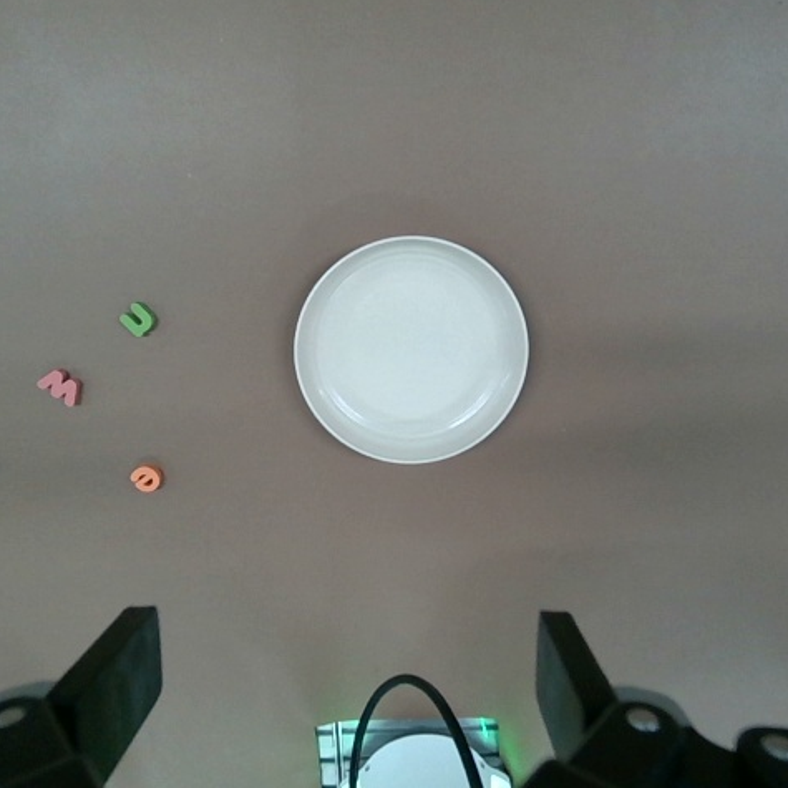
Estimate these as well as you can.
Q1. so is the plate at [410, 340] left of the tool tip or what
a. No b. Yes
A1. a

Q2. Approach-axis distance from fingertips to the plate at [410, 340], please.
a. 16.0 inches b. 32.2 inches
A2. a

